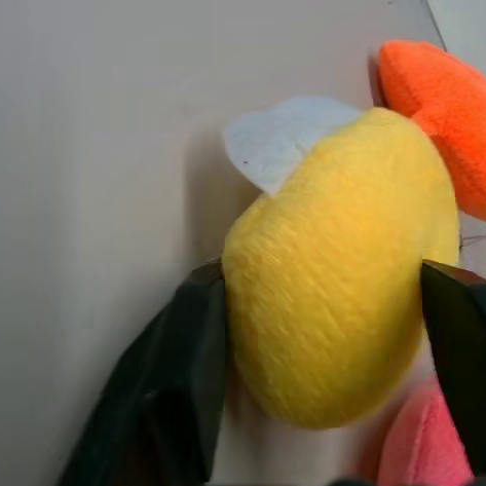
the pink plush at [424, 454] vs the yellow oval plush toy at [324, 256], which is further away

the pink plush

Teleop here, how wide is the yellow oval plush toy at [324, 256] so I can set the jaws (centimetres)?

about 4.7 cm

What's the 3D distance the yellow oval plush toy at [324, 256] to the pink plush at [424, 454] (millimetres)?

about 72 mm

